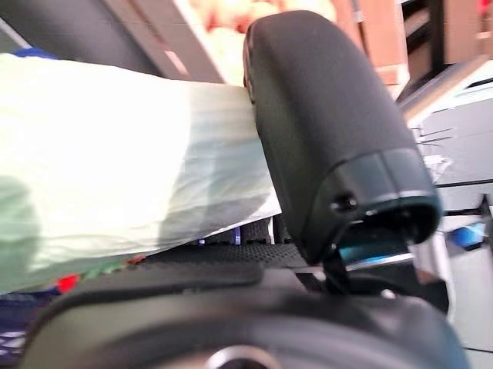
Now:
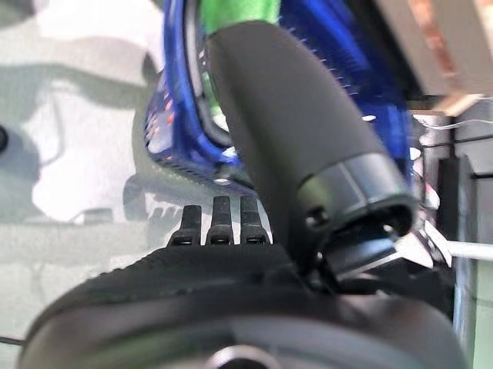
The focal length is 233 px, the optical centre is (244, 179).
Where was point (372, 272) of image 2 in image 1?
on the gripper
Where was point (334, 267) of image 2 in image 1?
on the gripper
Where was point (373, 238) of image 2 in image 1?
on the gripper
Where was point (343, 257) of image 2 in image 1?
on the gripper
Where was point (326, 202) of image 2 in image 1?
moved
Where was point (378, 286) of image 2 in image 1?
on the gripper
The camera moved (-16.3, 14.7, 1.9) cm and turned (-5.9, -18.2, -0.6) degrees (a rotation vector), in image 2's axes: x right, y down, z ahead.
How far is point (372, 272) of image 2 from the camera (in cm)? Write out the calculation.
Same point in image 1: it moves with the camera, so can't triangulate
Depth ≈ 5.7 cm
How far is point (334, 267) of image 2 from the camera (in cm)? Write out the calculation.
Same point in image 1: it moves with the camera, so can't triangulate
Depth ≈ 5.8 cm
